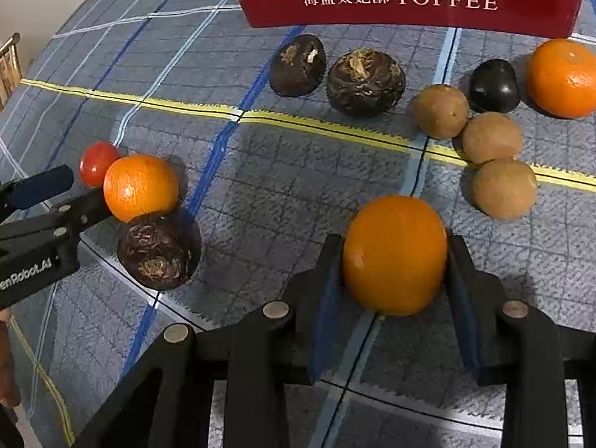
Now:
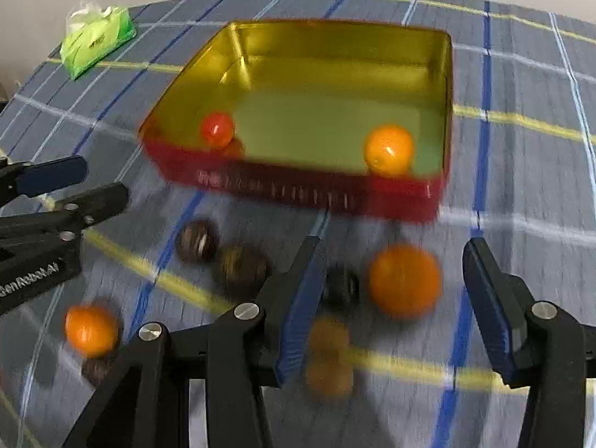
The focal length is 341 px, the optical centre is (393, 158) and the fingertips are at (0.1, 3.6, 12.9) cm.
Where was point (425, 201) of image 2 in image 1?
out of view
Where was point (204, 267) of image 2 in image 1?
[308, 95]
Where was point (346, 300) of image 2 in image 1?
[508, 99]
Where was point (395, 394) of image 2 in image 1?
[578, 211]
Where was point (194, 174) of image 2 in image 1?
out of view
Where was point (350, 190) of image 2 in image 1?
out of view
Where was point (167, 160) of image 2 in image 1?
out of view
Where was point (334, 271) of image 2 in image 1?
[485, 70]
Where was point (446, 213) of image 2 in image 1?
[579, 35]
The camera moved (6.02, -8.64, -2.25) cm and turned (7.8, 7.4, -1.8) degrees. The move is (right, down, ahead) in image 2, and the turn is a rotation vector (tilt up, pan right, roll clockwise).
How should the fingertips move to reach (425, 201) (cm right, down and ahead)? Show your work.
Match in image 1: out of view, so can't triangulate
Depth ≈ 20.8 cm
Right of the camera = (x − centre x) × depth ÷ focal length = (425 − 393) × 20.8 ÷ 341 = 2.0 cm
Down from the camera = (y − centre y) × depth ÷ focal length = (201 − 158) × 20.8 ÷ 341 = 2.6 cm
From the fingertips = (right, down, depth) − fingertips = (2.0, 2.6, 20.8) − (0.1, 3.6, 12.9) = (1.9, -1.0, 7.9) cm
If I closed now, would that point be between the fingertips? no
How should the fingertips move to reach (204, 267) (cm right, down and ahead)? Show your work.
Match in image 1: (308, 95)
Lens distortion: too large to triangulate
Depth ≈ 19.6 cm
Right of the camera ≈ -12.8 cm
Down from the camera ≈ 7.4 cm
From the fingertips = (right, down, depth) − fingertips = (-12.8, 7.4, 19.6) − (0.1, 3.6, 12.9) = (-12.9, 3.8, 6.7) cm
If I closed now, would that point be between the fingertips? no
